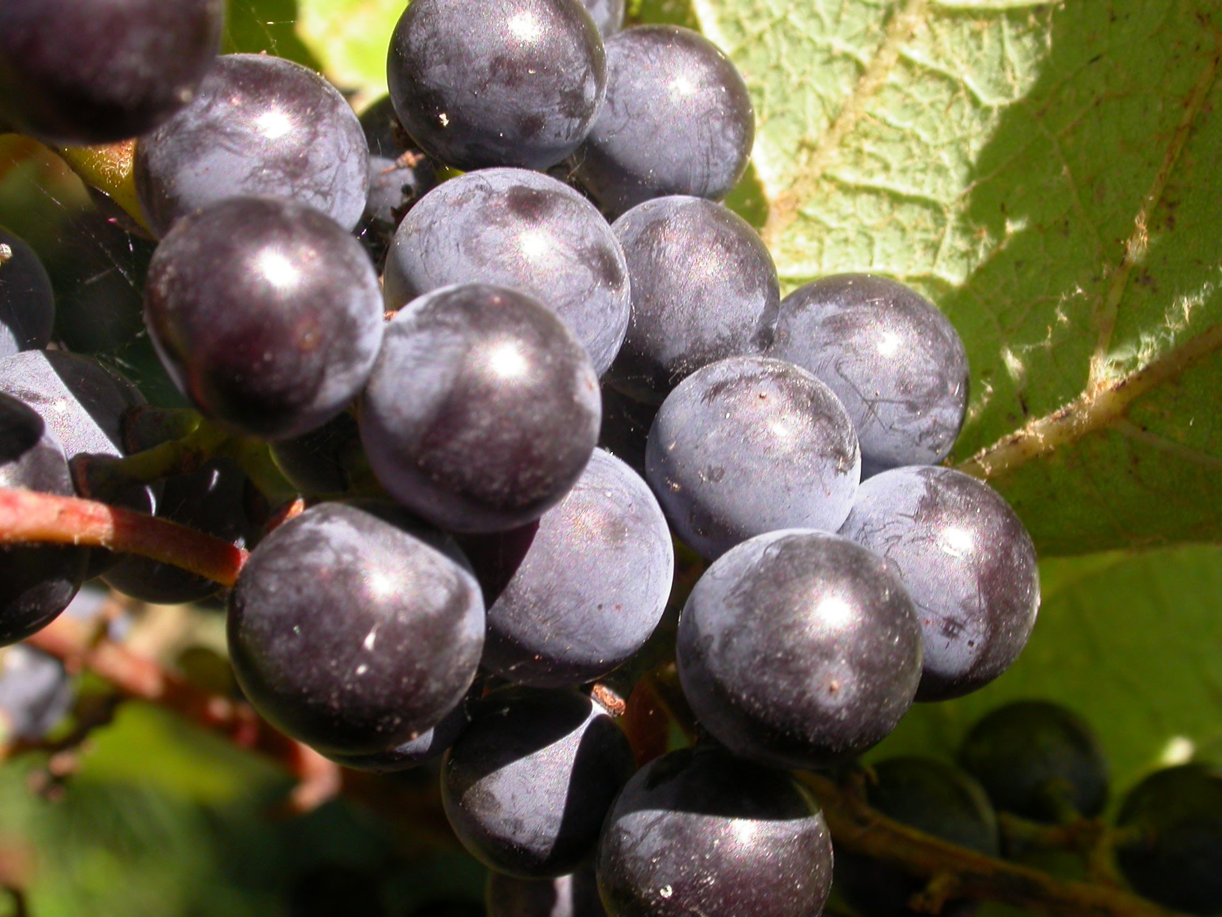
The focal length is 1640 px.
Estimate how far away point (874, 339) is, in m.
0.111
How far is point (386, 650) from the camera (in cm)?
8.9
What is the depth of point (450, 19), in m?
0.105
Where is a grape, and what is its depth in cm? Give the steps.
Position in the image: (356, 627)
Edge pixels: (228, 625), (483, 630)
Span in pixels = √((483 − 228)² + (630 − 625)²) = 255 px
True span ≈ 1.4 cm
Distance from the camera = focal length × true span ÷ span in pixels = 1640 × 1.4 ÷ 255 = 9.0 cm
